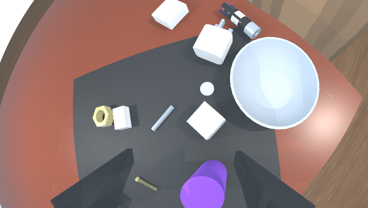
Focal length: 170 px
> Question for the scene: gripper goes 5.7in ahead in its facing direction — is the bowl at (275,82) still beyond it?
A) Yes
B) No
B
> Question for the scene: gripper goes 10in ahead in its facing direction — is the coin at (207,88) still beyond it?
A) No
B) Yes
A
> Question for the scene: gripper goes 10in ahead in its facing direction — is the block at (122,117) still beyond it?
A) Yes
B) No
B
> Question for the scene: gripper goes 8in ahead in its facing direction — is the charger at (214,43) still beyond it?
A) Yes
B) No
B
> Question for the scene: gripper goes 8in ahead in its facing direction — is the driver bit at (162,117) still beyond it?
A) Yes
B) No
B
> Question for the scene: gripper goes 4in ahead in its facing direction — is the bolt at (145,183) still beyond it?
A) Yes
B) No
B
